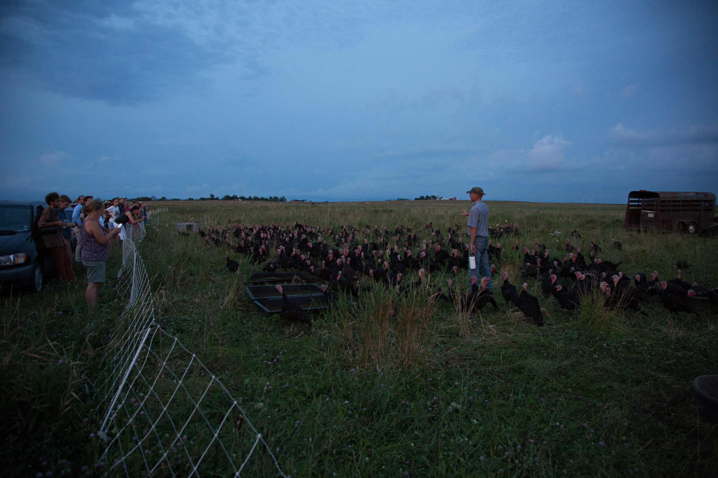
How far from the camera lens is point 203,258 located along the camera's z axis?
8.46 meters

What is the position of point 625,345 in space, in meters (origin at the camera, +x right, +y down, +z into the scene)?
(3.49, 1.40, 4.59)

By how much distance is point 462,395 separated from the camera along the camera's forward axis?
340 cm

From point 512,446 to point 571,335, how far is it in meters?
2.74

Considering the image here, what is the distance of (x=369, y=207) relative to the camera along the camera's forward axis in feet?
103

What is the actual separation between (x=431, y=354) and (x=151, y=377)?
300 cm

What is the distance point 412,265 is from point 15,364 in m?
7.07

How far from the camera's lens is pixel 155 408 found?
9.83 feet

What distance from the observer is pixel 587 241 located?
12.5 m

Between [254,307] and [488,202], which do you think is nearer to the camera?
[254,307]

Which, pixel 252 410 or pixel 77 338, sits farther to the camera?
pixel 77 338

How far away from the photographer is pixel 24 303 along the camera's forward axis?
566 centimetres

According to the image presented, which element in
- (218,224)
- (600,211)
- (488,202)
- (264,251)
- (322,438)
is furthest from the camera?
(488,202)

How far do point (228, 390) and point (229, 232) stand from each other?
9776mm

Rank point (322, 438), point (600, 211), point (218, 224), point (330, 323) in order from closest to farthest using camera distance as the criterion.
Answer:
1. point (322, 438)
2. point (330, 323)
3. point (218, 224)
4. point (600, 211)

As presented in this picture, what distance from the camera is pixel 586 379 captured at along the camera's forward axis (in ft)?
12.6

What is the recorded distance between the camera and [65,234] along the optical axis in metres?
8.41

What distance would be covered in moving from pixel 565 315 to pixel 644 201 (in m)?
13.8

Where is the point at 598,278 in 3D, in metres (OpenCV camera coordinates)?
(4.50, 0.75, 6.57)

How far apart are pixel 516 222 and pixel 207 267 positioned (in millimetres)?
15355

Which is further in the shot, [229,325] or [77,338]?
[229,325]

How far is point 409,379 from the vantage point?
3.67 meters

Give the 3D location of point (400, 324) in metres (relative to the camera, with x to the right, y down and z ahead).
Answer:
(0.48, 1.01, 4.12)
